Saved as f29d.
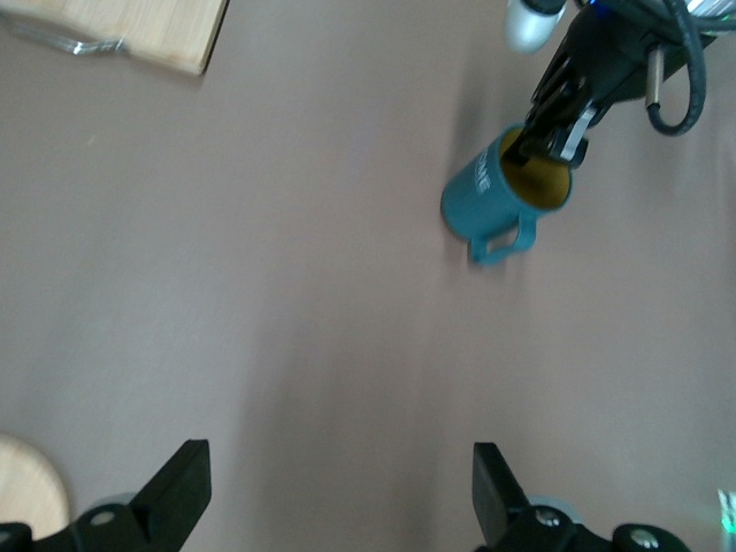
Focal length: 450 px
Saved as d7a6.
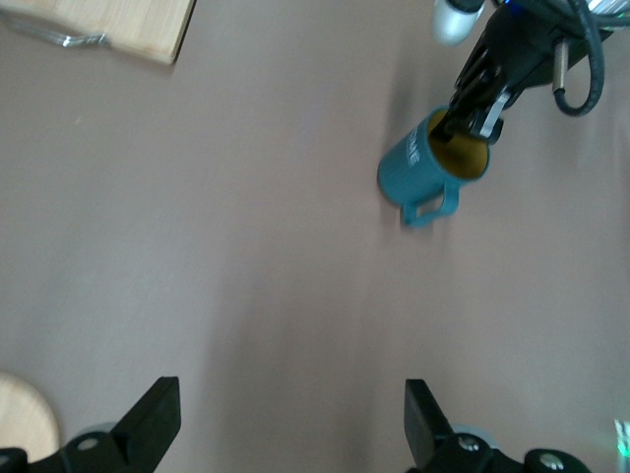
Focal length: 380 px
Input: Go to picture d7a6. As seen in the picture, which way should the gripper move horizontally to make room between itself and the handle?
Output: Left.
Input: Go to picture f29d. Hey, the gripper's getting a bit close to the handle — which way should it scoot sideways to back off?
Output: Left.
